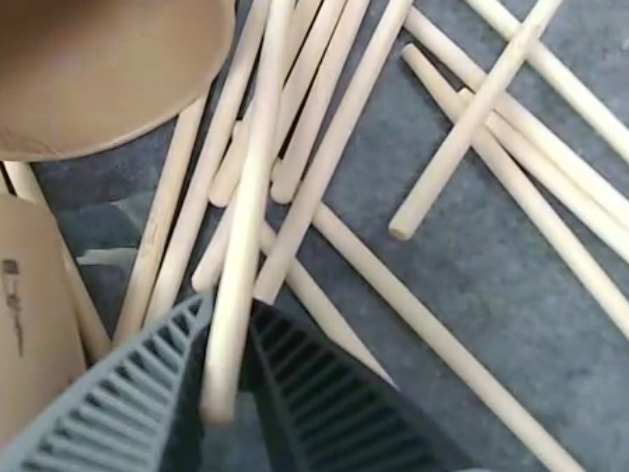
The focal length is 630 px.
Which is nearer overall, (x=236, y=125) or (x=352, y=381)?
(x=352, y=381)

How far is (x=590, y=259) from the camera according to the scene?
159mm

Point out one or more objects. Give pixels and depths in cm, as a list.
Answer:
- grey cloth-covered table (555, 290): 16.3 cm

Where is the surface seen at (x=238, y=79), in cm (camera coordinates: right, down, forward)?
(-1.9, -4.1, 16.1)

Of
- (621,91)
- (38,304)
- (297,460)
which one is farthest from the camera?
(621,91)

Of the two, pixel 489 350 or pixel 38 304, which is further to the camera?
pixel 489 350

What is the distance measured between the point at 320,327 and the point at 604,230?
0.074 meters

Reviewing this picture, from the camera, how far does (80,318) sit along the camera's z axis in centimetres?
14.3

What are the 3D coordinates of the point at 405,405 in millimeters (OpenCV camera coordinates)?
(13, 24, 91)

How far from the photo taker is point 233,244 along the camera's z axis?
0.361 ft

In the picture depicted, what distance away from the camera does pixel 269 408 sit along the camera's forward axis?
96 mm

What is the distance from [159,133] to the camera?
0.163 metres

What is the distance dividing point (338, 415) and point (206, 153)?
0.279 feet

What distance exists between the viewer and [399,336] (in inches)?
6.16

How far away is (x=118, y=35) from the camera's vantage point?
163 mm

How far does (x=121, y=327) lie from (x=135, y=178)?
39 millimetres

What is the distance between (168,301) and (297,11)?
0.084m

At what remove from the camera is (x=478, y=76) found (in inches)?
6.71
